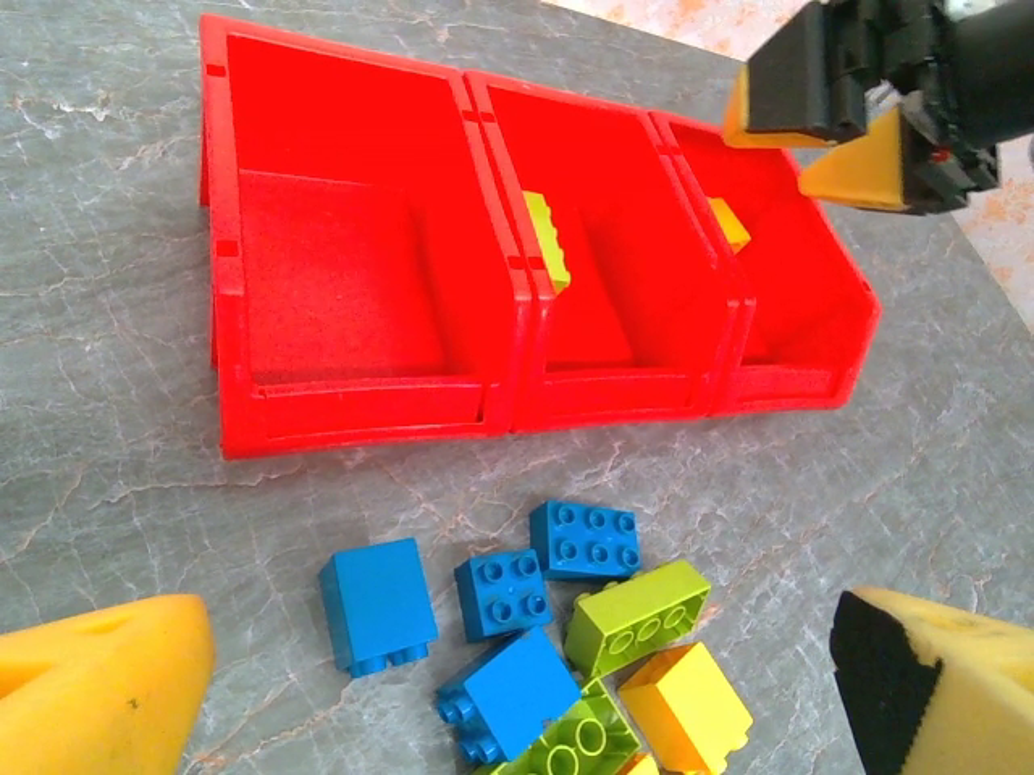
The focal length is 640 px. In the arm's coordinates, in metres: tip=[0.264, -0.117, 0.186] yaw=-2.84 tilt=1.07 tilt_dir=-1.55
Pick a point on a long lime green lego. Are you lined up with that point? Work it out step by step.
Long lime green lego: pixel (622, 622)
Where the gripper would land if lowered straight down: (308, 717)
Error right in the image ≈ 0.115 m
Error up in the image ≈ 0.036 m
Image right, in the arm's axes = (cos(yaw), sin(yaw)) = (cos(-2.84), sin(-2.84)) = (-0.955, -0.297)
Image up, in the arm's axes = (-sin(yaw), cos(yaw)) = (0.297, -0.955)
Move = error right × image right + error up × image up = 0.115 × (-0.955, -0.297) + 0.036 × (0.297, -0.955) = (-0.099, -0.069) m
Target = tip + move = (0.264, -0.117) + (-0.099, -0.069) = (0.165, -0.186) m
Length of the move = √((-0.099)² + (-0.069)²) = 0.121 m
Lined up (within 0.02 m)? 0.121 ≥ 0.02, so no
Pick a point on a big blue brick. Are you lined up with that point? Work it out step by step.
Big blue brick: pixel (372, 585)
Where the gripper would land if lowered straight down: (308, 717)
Error right in the image ≈ 0.012 m
Error up in the image ≈ 0.041 m
Image right, in the arm's axes = (cos(yaw), sin(yaw)) = (cos(-2.84), sin(-2.84)) = (-0.955, -0.297)
Image up, in the arm's axes = (-sin(yaw), cos(yaw)) = (0.297, -0.955)
Move = error right × image right + error up × image up = 0.012 × (-0.955, -0.297) + 0.041 × (0.297, -0.955) = (0.001, -0.043) m
Target = tip + move = (0.264, -0.117) + (0.001, -0.043) = (0.265, -0.160) m
Length of the move = √(0.001² + (-0.043)²) = 0.043 m
Lined up (within 0.02 m)? 0.043 ≥ 0.02, so no
